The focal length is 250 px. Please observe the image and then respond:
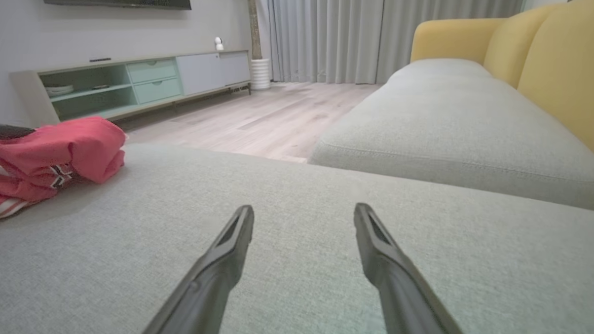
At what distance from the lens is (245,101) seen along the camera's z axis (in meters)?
2.88

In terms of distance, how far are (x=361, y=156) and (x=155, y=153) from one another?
0.39 m

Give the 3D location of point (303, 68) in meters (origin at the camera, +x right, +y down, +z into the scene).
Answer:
(0.106, -1.497, 3.959)

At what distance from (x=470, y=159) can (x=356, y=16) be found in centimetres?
355.2

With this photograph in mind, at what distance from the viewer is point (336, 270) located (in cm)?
16.8

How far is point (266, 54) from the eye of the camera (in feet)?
12.98

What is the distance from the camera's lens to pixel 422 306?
0.193 ft

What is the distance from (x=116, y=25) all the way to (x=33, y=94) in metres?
0.95

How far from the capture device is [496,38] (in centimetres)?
182.5

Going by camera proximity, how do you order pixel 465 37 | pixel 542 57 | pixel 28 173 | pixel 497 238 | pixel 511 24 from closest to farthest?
pixel 497 238 < pixel 28 173 < pixel 542 57 < pixel 511 24 < pixel 465 37

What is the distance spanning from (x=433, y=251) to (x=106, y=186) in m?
0.38

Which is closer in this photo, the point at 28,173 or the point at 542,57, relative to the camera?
the point at 28,173

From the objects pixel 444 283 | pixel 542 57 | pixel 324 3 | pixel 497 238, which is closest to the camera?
pixel 444 283

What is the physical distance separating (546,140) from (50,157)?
0.77m

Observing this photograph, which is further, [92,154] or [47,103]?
[47,103]

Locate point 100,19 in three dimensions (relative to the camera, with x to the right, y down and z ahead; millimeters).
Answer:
(-1536, -1151, 2008)

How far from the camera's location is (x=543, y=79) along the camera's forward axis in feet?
2.88

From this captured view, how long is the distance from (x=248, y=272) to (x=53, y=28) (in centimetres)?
250.9

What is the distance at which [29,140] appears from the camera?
0.888ft

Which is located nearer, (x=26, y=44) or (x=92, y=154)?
(x=92, y=154)

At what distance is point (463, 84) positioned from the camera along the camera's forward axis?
0.96 m

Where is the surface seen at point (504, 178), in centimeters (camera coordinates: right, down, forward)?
(35.0, 1.8, 40.9)

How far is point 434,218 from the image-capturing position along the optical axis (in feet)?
0.72
